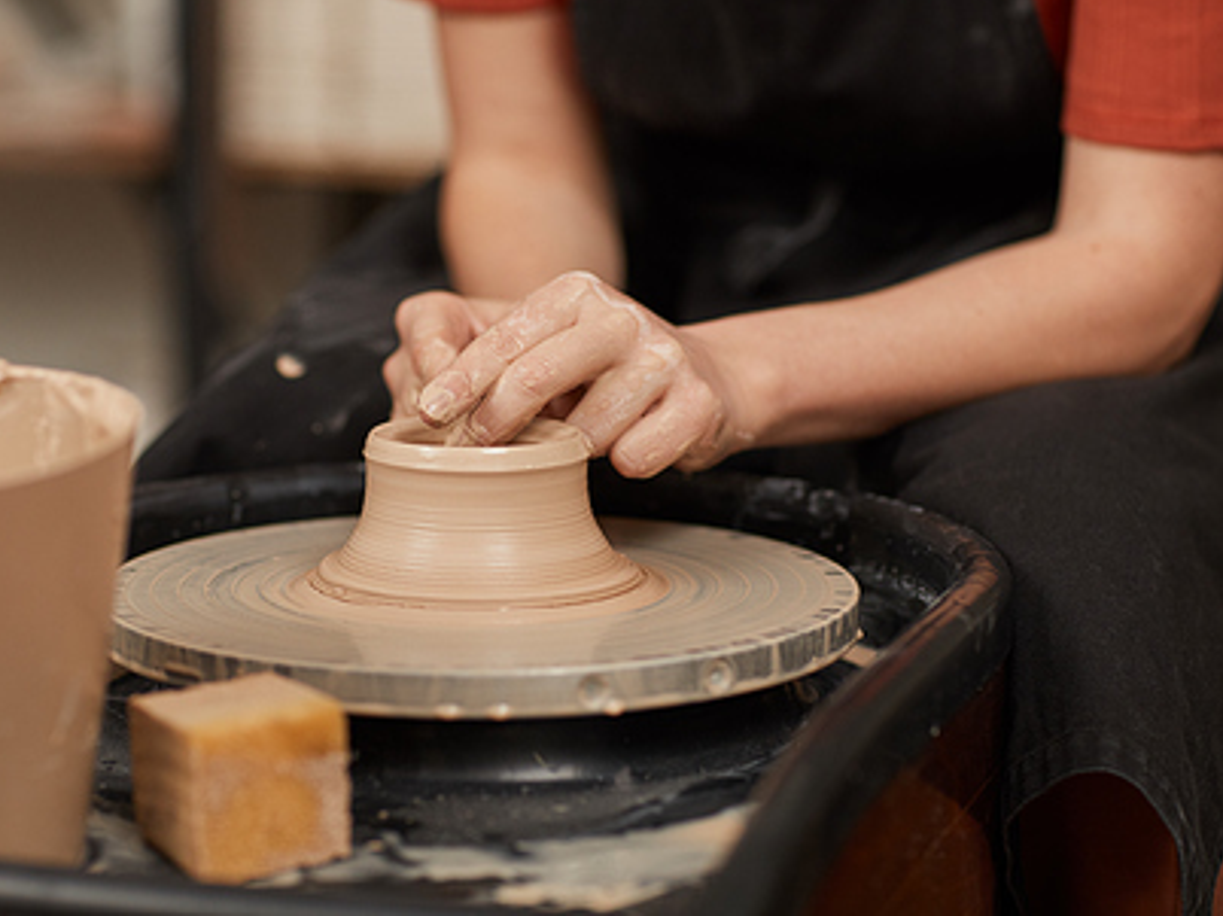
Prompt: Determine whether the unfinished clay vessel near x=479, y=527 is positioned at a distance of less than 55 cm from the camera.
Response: no

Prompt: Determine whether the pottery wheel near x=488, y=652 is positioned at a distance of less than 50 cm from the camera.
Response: no

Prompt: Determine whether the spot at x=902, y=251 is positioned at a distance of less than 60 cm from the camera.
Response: no

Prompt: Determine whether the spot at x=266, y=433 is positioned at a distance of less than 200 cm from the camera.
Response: yes

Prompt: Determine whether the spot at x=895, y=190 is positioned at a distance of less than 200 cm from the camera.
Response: yes

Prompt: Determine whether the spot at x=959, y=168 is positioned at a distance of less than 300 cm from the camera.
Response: yes

